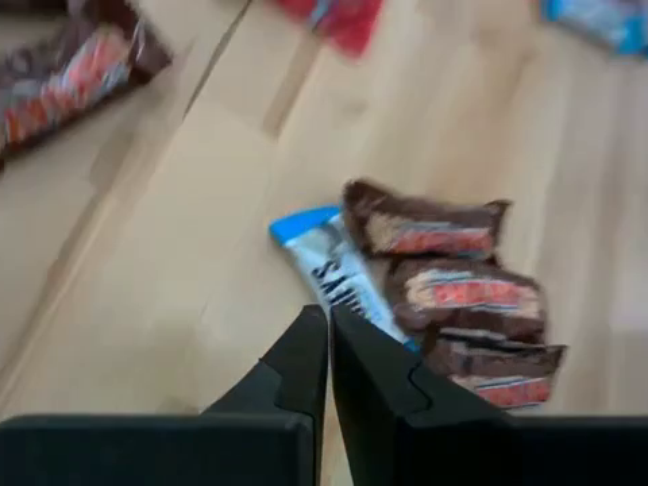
Answer this for the image: the spot at (153, 259) closer to the camera than the brown mini bars located at (463, 313)? Format: JSON
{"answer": true}
Let me know the depth of the blue-and-white mini bar located at (342, 281). Use centimetres. Format: JSON
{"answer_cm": 20.3}
Relative to the camera, is the spot at (442, 278) nearer than the spot at (161, 240)? Format: JSON
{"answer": false}
Need depth of the spot at (371, 382) from the camera. Use centimetres. Format: JSON
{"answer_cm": 6.9}
How much distance separates the camera from the spot at (459, 83)? Use centimetres. Format: JSON
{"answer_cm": 28.4}
How far into the scene is the spot at (502, 300), counting from the camera? Use centimetres. Format: JSON
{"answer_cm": 23.6}
What's the as-the-crow-flies distance from the brown mini bars located at (463, 313) to the spot at (153, 259)? Use centimetres. Format: JSON
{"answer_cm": 15.2}
Say the depth of the spot at (7, 58). Use centimetres. Format: JSON
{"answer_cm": 15.1}
